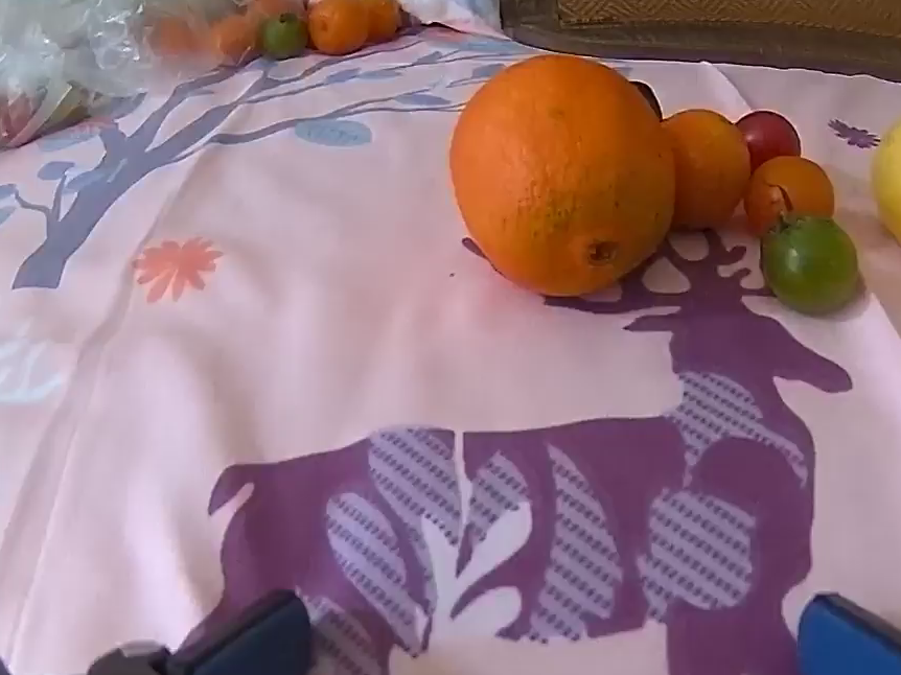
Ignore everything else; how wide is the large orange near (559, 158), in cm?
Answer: Roughly 5.9 cm
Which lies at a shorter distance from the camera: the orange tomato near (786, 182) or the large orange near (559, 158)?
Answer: The large orange
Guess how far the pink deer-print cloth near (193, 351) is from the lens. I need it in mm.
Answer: Roughly 207 mm
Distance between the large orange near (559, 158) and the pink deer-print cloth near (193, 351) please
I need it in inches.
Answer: Roughly 4.6 in
